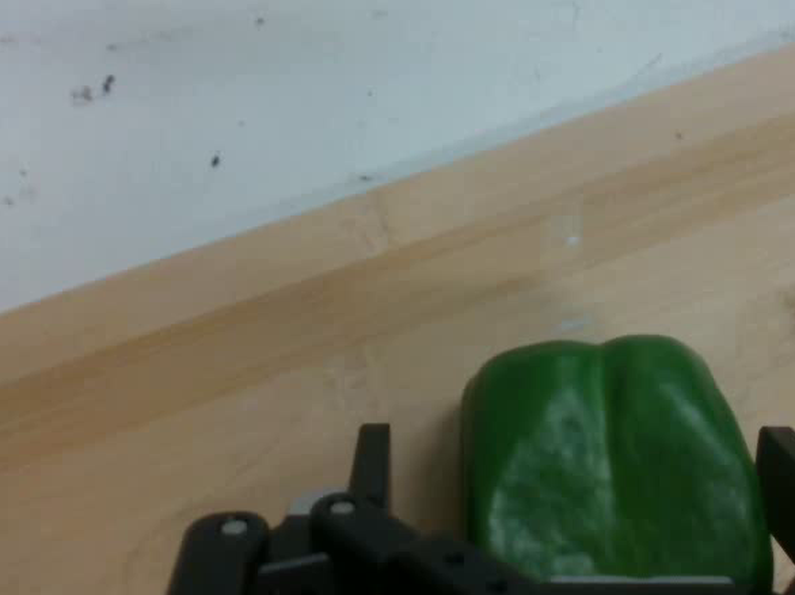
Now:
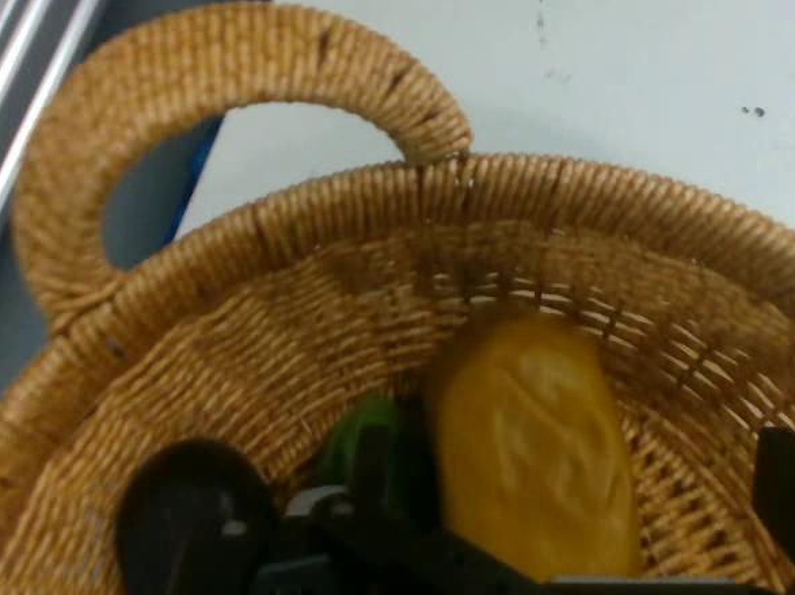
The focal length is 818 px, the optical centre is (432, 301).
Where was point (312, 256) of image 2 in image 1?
out of view
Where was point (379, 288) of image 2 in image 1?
out of view
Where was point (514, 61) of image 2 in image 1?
out of view
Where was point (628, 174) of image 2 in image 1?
out of view
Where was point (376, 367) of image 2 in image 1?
out of view
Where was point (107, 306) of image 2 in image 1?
out of view
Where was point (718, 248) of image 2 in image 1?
out of view
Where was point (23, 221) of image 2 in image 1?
out of view
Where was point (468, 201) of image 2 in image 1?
out of view
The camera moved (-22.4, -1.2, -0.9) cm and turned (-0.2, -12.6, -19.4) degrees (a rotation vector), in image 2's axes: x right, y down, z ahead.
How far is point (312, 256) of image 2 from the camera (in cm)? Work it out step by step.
Match in image 1: out of view, so can't triangulate
Depth ≈ 21.2 cm
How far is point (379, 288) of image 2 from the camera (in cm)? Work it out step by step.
Match in image 1: out of view, so can't triangulate
Depth ≈ 22.9 cm
